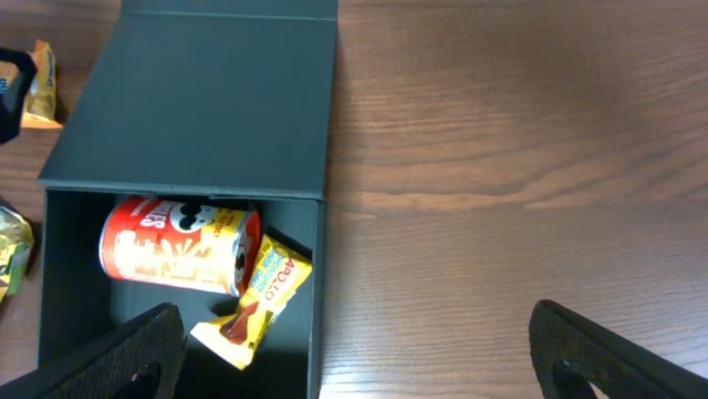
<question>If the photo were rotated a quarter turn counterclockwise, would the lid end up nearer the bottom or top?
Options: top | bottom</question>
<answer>bottom</answer>
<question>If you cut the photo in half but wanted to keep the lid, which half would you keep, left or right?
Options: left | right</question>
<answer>left</answer>
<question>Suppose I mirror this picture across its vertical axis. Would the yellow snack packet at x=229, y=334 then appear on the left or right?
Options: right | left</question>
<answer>right</answer>
